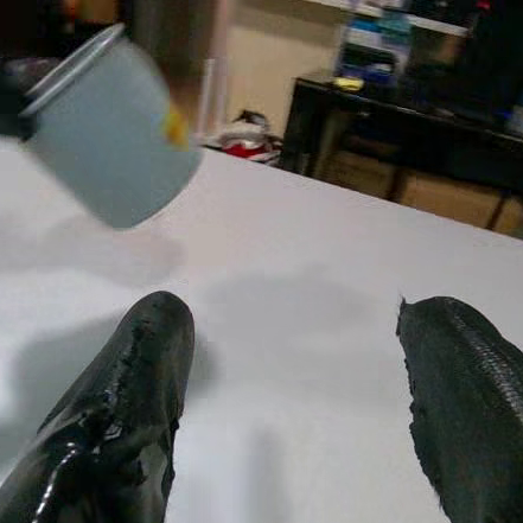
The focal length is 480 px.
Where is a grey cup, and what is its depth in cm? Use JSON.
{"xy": [112, 127], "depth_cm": 24.1}
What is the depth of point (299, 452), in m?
0.241
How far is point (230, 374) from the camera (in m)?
0.282
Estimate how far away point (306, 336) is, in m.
0.328
